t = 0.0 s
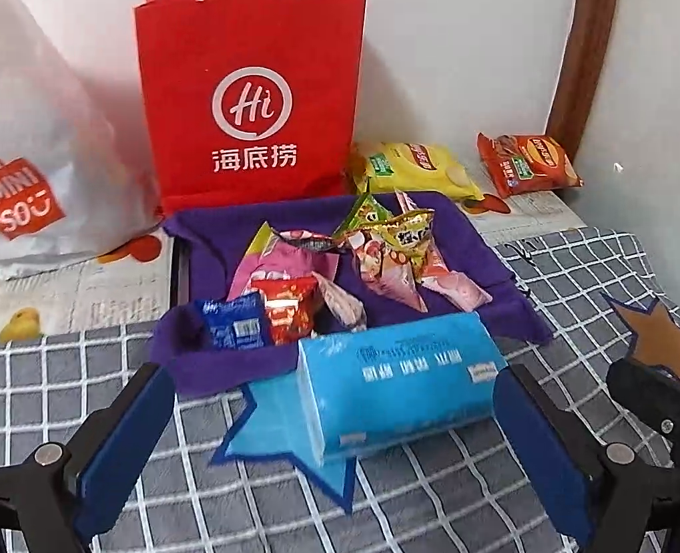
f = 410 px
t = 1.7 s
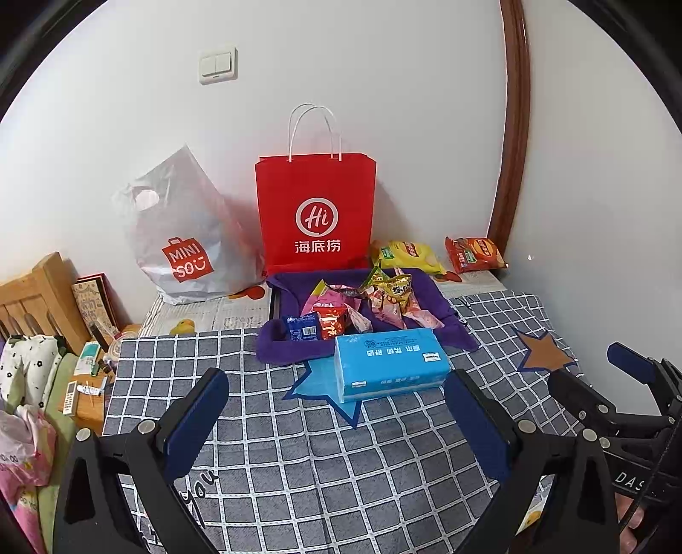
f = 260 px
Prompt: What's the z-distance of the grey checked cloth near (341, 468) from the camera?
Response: 26.7 cm

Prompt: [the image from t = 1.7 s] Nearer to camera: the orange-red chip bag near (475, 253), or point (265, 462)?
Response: Point (265, 462)

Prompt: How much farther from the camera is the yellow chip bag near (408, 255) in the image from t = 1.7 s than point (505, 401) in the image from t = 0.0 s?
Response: 51.6 cm

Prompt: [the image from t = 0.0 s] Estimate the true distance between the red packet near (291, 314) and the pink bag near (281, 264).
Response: 5.1 cm

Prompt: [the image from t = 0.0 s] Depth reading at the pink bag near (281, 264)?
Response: 35.8 cm

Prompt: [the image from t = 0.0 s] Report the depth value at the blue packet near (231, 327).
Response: 33.1 cm

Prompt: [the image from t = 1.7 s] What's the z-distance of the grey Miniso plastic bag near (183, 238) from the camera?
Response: 42.1 cm

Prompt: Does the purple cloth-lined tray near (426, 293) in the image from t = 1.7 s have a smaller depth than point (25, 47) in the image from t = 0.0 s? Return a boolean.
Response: False

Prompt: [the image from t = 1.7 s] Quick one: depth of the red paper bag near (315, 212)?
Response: 49.6 cm

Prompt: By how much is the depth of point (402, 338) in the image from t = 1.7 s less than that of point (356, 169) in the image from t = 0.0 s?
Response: 16.2 cm

